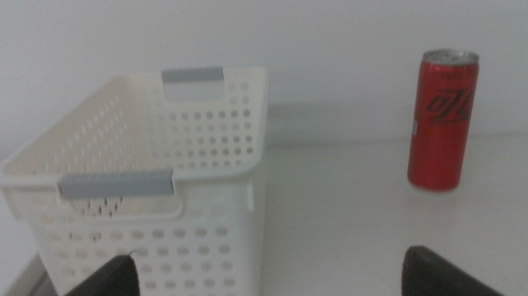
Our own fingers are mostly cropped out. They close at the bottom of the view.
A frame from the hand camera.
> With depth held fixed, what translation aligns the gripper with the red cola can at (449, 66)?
17.9cm right and 1.9cm up.
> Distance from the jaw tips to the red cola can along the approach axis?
32.1cm.
